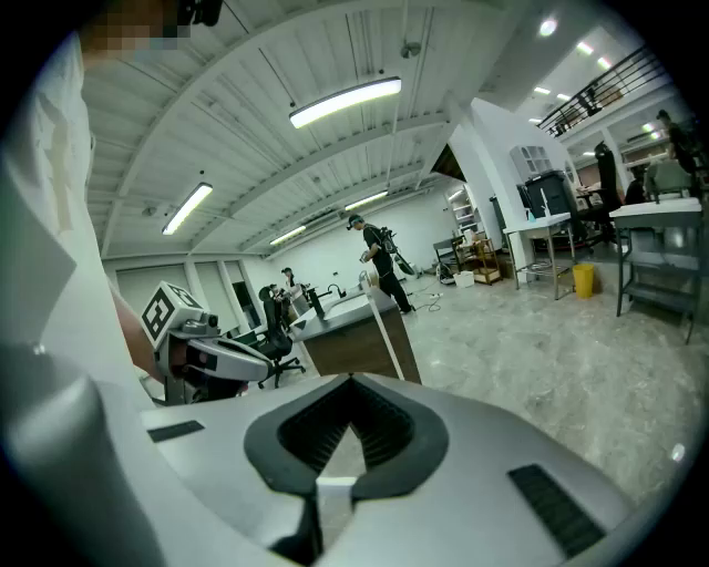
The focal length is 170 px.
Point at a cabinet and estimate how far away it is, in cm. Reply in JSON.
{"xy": [355, 338], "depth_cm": 73.3}
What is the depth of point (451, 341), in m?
1.424
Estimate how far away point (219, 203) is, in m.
2.174
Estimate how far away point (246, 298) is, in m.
4.218
